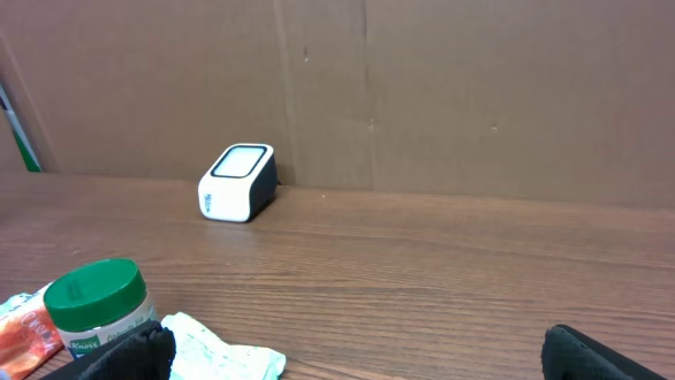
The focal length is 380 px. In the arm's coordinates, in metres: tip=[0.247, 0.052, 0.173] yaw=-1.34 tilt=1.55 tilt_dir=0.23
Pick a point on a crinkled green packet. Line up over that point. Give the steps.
Crinkled green packet: pixel (224, 378)
Where the gripper would land: below the picture
Gap right in the picture ≈ -0.122 m
Gap up in the picture ≈ 0.138 m
Picture right, in the arm's axes = (cos(yaw), sin(yaw)) = (cos(-1.34), sin(-1.34)) = (0.229, -0.973)
Picture up, in the arm's axes = (-sin(yaw), cos(yaw)) = (0.973, 0.229)
Move = gap right × picture right + gap up × picture up = -0.122 × (0.229, -0.973) + 0.138 × (0.973, 0.229) = (0.106, 0.150) m
Target = tip + move = (0.247, 0.052) + (0.106, 0.150) = (0.353, 0.202) m
Length of the move = √(0.106² + 0.150²) = 0.184 m
Lined up before the move (within 0.02 m)? 0.184 ≥ 0.02, so no
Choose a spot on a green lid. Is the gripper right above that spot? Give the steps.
Green lid: pixel (98, 293)
Where the gripper would land: below the picture
Gap right in the picture ≈ -0.190 m
Gap up in the picture ≈ 0.134 m
Picture right, in the arm's axes = (cos(yaw), sin(yaw)) = (cos(-1.34), sin(-1.34)) = (0.229, -0.973)
Picture up, in the arm's axes = (-sin(yaw), cos(yaw)) = (0.973, 0.229)
Move = gap right × picture right + gap up × picture up = -0.190 × (0.229, -0.973) + 0.134 × (0.973, 0.229) = (0.087, 0.216) m
Target = tip + move = (0.247, 0.052) + (0.087, 0.216) = (0.334, 0.268) m
Length of the move = √(0.087² + 0.216²) = 0.233 m
Lined up (within 0.02 m)? 0.233 ≥ 0.02, so no
